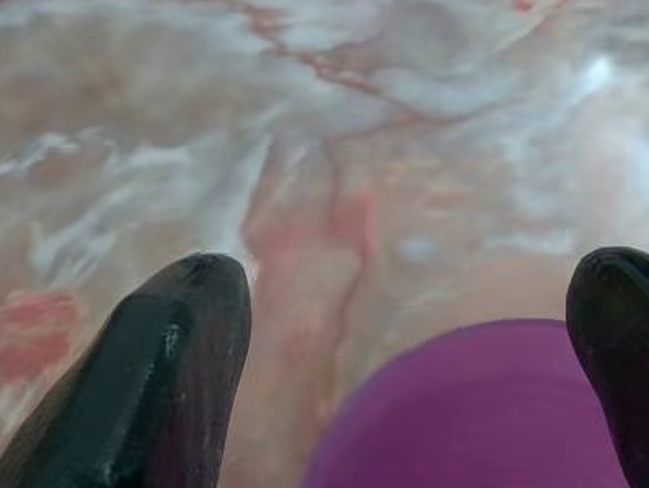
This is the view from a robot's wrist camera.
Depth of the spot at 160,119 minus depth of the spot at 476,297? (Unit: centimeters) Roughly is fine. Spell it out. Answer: ten centimetres
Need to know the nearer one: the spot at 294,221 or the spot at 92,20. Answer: the spot at 294,221
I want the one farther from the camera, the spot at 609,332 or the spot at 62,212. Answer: the spot at 62,212
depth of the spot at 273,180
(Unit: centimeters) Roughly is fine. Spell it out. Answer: twenty-seven centimetres
